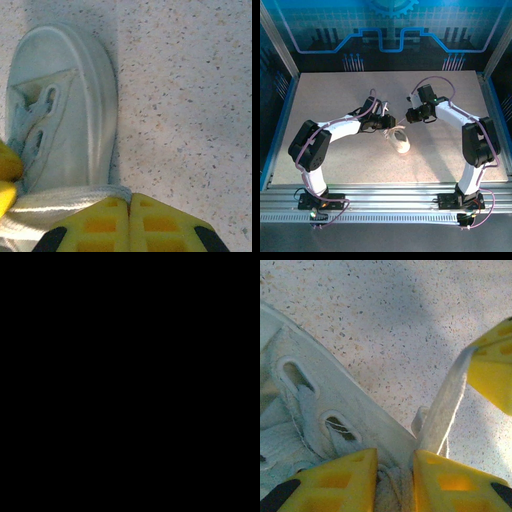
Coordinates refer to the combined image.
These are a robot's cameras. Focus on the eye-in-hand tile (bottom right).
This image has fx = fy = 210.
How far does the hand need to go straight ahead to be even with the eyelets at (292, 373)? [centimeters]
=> 1.5cm.
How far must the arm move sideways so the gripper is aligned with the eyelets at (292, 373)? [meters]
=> 0.046m left.
